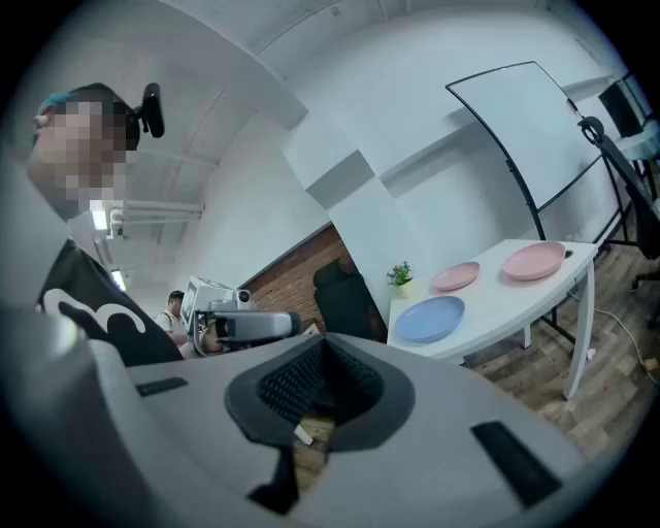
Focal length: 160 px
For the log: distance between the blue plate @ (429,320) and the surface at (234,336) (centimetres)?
58.5 centimetres
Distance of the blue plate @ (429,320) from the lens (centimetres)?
48.0 centimetres
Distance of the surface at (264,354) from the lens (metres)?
0.073 metres
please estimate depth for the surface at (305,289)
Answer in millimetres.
1490 millimetres
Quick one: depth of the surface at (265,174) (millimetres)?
1365 millimetres
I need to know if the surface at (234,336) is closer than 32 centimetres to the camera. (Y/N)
Y
